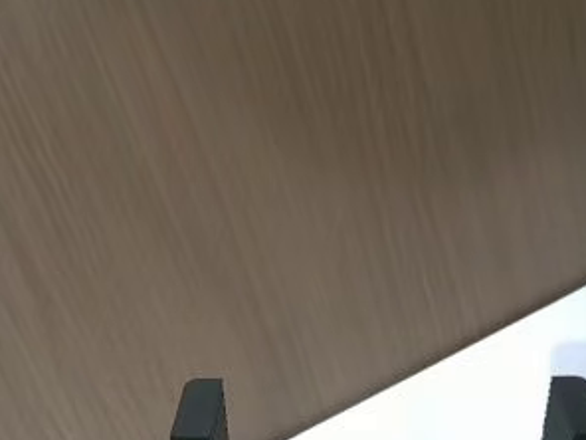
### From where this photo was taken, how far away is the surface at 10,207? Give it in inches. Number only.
13.6

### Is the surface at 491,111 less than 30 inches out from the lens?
Yes

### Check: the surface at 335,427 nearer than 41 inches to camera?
Yes

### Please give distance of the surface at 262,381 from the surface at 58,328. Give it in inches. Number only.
4.3

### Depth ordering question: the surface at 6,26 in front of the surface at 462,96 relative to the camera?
Yes

